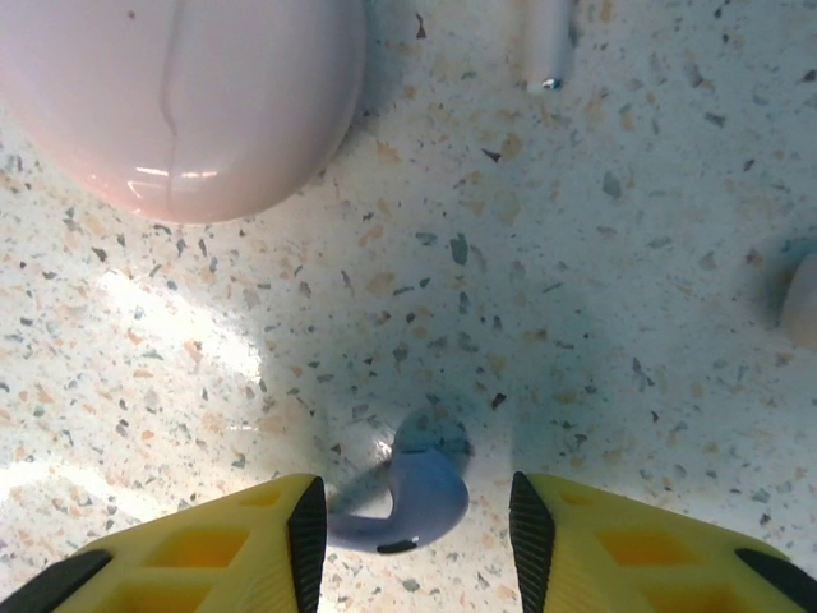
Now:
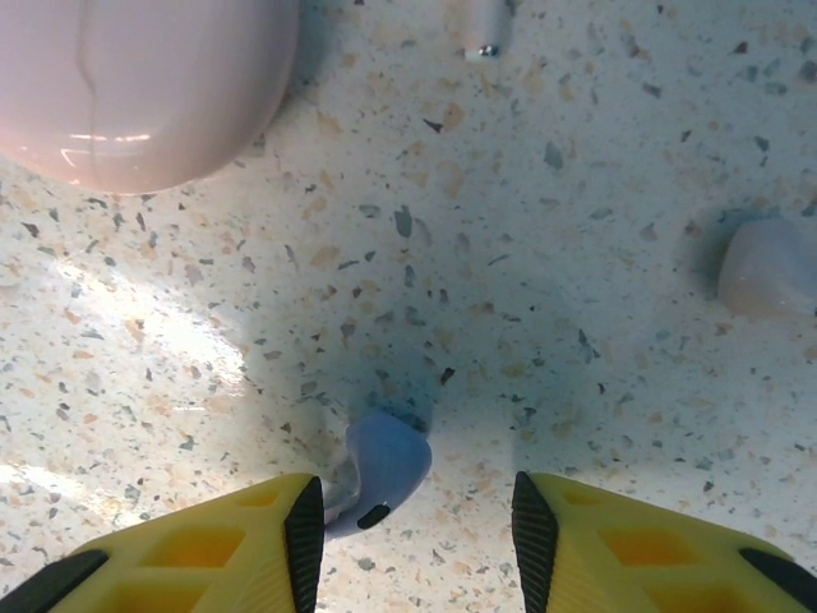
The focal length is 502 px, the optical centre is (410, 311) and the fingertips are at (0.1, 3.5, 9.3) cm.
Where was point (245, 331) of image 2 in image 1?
[299, 354]
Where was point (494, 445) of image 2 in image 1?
[544, 470]
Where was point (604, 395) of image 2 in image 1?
[657, 423]
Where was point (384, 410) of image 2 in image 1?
[435, 434]
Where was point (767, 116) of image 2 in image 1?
out of view
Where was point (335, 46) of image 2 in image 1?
[396, 78]
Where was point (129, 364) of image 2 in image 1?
[187, 384]
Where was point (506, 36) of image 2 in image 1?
[567, 67]
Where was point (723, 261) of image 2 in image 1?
[786, 290]
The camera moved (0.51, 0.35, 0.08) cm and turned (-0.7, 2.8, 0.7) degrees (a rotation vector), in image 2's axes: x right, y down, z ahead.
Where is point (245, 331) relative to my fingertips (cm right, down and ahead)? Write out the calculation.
In image 1: (299, 354)
Lens distortion: small
Corrected for the turn = (299, 354) rotated by (0.7, -2.8, -0.7) degrees = (274, 350)
Disparity in x = 274 − 245 = 29 px
Pixels from centre = 274 − 410 = -136 px
Depth = (focal length × move right − pixels from centre × move ahead) ÷ disparity = (502 × 0.51 − (-136) × 0.08) ÷ 29 = (256.02 − (-10.88)) ÷ 29 = 266.9 ÷ 29 = 9.2 cm
Right of the camera = (x − centre x) × depth ÷ focal length = (245 − 410) × 9.2 ÷ 502 = -3.0 cm
Down from the camera = (y − centre y) × depth ÷ focal length = (331 − 311) × 9.2 ÷ 502 = 0.4 cm
From the fingertips = (right, down, depth) − fingertips = (-3.0, 0.4, 9.2) − (0.1, 3.5, 9.3) = (-3.1, -3.1, -0.1) cm
Is that point where the fingertips would close? no
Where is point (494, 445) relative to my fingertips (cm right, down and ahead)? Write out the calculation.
In image 1: (544, 470)
Lens distortion: small
Corrected for the turn = (544, 470) rotated by (0.7, -2.8, -0.7) degrees = (519, 460)
Disparity in x = 519 − 494 = 25 px
Pixels from centre = 519 − 410 = 109 px
Depth = (focal length × move right − pixels from centre × move ahead) ÷ disparity = (502 × 0.51 − 109 × 0.08) ÷ 25 = (256.02 − 8.72) ÷ 25 = 247.3 ÷ 25 = 9.9 cm
Right of the camera = (x − centre x) × depth ÷ focal length = (494 − 410) × 9.9 ÷ 502 = 1.7 cm
Down from the camera = (y − centre y) × depth ÷ focal length = (445 − 311) × 9.9 ÷ 502 = 2.6 cm
From the fingertips = (right, down, depth) − fingertips = (1.7, 2.6, 9.9) − (0.1, 3.5, 9.3) = (1.6, -0.9, 0.6) cm
Is that point where the fingertips would close? maybe
